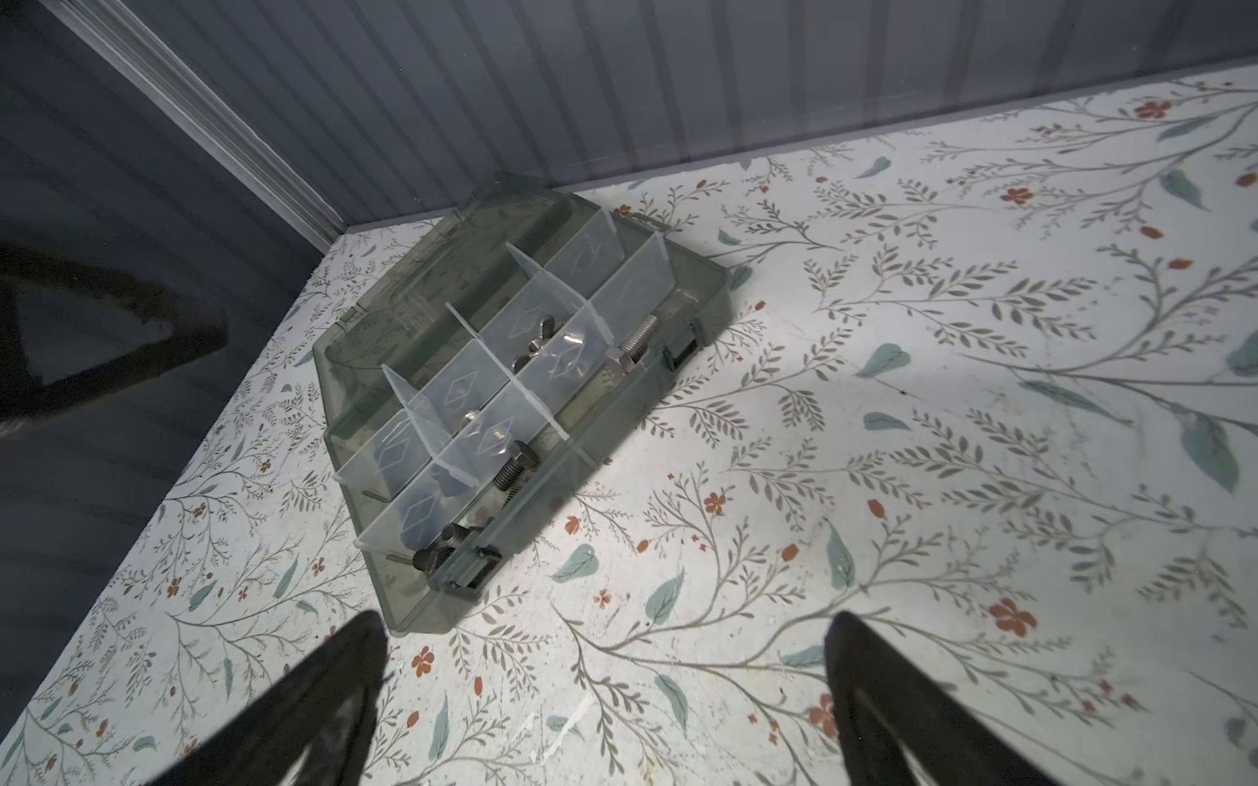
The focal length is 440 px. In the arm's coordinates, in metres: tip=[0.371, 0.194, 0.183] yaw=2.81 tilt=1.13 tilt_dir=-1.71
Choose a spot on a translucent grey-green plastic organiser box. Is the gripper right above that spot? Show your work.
Translucent grey-green plastic organiser box: at (430, 399)
Spot straight below the gripper: (727, 684)
Offset right in the image ≈ -0.192 m
Offset up in the image ≈ 0.178 m
Image right, in the arm's axes = (cos(yaw), sin(yaw)) = (cos(2.81), sin(2.81)) = (-0.946, 0.326)
Image up, in the arm's axes = (-sin(yaw), cos(yaw)) = (-0.326, -0.946)
Move = offset right * image right + offset up * image up = -0.192 * (-0.946, 0.326) + 0.178 * (-0.326, -0.946) = (0.124, -0.231) m
Goal = tip + move = (0.371, 0.194) + (0.124, -0.231) = (0.495, -0.037) m
Length of the move = sqrt(0.124^2 + (-0.231)^2) = 0.262 m
Lined up (within 0.02 m)? 0.262 >= 0.02, so no
